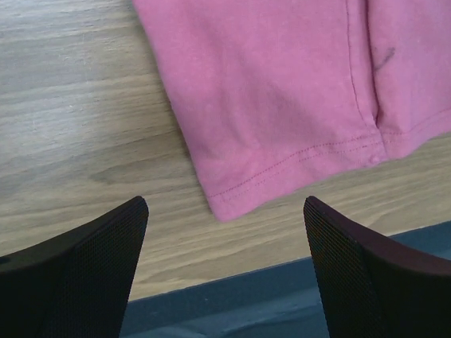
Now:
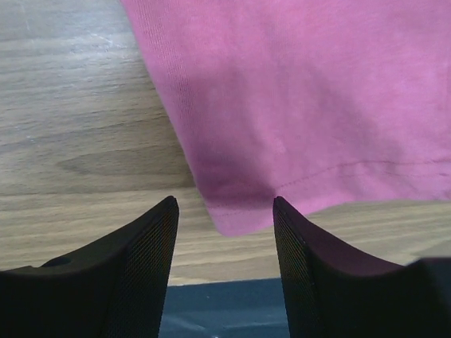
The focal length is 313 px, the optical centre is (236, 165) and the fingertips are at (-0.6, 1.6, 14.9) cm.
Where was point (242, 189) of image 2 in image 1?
[233, 180]
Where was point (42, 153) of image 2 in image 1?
[80, 168]
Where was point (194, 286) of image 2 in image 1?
[195, 288]
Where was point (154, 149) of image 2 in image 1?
[166, 157]
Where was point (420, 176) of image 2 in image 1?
[351, 150]
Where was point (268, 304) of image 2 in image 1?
[260, 299]
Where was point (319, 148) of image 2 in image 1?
[283, 140]
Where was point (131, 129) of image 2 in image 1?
[149, 142]
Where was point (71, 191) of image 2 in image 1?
[98, 200]
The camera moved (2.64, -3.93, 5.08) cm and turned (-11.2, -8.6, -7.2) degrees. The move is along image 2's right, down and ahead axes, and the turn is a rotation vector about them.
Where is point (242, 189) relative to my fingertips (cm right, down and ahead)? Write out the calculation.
Match in image 1: (233, 180)
Lens distortion: small
Corrected for the turn = (233, 180) rotated by (11.2, 8.6, 7.2) degrees = (283, 121)
Parallax in y = 121 - 189 = -68 px
Pixels from centre = 121 - 165 = -44 px
Depth = (focal length · move down - pixels from centre · move ahead) / parallax = (313 · (-3.93) - (-44) · 5.08) / (-68) = (-1230.09 - (-223.52)) / (-68) = -1006.57 / (-68) = 14.8 cm
Right of the camera = (x - centre x) · depth / focal length = (242 - 236) · 14.8 / 313 = 0.3 cm
Down from the camera = (y - centre y) · depth / focal length = (189 - 165) · 14.8 / 313 = 1.1 cm
Offset = (right, down, depth) - fingertips = (0.3, 1.1, 14.8) - (-0.6, 1.6, 14.9) = (0.9, -0.5, -0.1) cm
Between the fingers? yes
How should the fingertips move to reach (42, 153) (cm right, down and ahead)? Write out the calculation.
Match in image 1: (80, 168)
Lens distortion: small
Corrected for the turn = (80, 168) rotated by (11.2, 8.6, 7.2) degrees = (137, 92)
Parallax in x = 137 - 42 = 95 px
Pixels from centre = 137 - 236 = -99 px
Depth = (focal length · move right - pixels from centre · move ahead) / parallax = (313 · 2.64 - (-99) · 5.08) / 95 = (826.32 - (-502.92)) / 95 = 1329.24 / 95 = 14.0 cm
Right of the camera = (x - centre x) · depth / focal length = (42 - 236) · 14.0 / 313 = -8.7 cm
Down from the camera = (y - centre y) · depth / focal length = (153 - 165) · 14.0 / 313 = -0.5 cm
Offset = (right, down, depth) - fingertips = (-8.7, -0.5, 14.0) - (-0.6, 1.6, 14.9) = (-8.1, -2.1, -0.9) cm
Between the fingers? no
